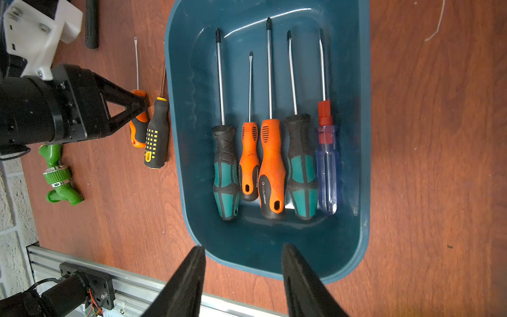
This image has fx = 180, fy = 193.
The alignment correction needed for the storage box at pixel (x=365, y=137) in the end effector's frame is 7.4 centimetres to the right and 4.8 centimetres up.
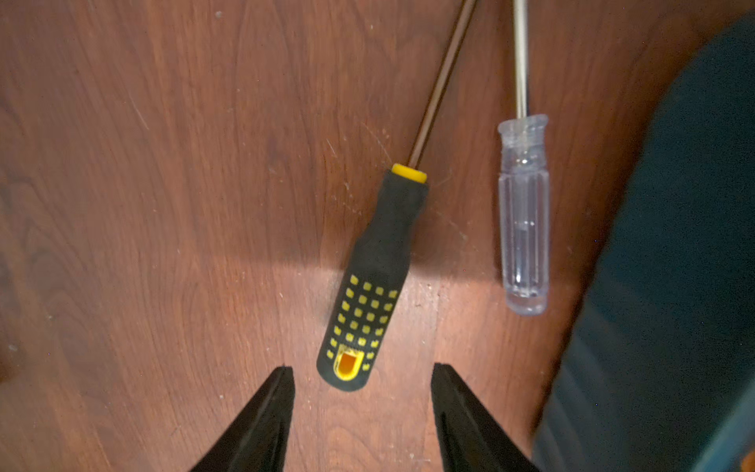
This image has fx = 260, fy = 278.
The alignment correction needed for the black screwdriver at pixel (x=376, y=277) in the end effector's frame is 0.3 centimetres to the right and 2.7 centimetres up.
